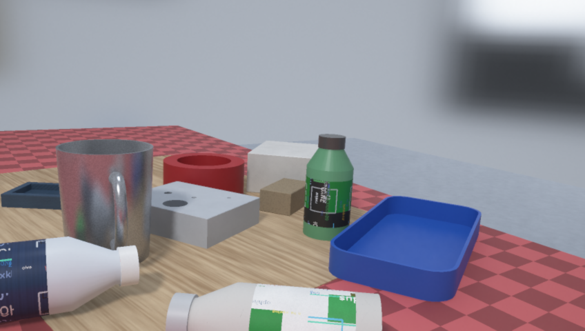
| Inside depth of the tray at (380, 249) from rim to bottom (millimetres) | 24 |
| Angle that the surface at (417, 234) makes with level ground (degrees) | 0 |
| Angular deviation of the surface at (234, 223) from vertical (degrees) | 0 |
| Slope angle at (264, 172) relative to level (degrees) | 90 |
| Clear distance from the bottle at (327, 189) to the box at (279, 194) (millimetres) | 42 |
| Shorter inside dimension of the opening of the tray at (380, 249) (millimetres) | 110 |
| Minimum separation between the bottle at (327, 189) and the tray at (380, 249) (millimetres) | 14 |
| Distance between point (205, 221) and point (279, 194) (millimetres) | 144 |
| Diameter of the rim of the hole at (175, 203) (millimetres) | 27 |
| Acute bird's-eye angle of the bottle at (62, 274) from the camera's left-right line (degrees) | 26 |
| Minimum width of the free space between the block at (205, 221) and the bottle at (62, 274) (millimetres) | 103 |
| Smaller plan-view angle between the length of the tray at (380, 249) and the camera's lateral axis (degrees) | 63 |
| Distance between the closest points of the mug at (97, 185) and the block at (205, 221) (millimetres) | 28 |
